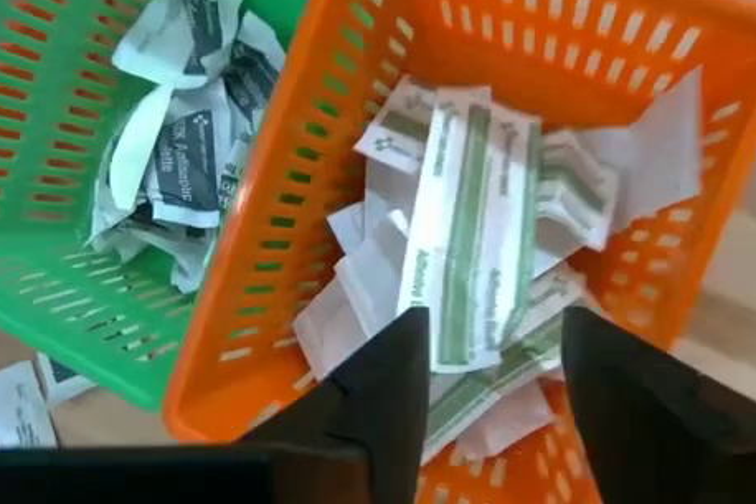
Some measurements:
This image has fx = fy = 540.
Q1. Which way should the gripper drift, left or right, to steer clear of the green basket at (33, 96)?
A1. Right

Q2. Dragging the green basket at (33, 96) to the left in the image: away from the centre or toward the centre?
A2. Away from the centre

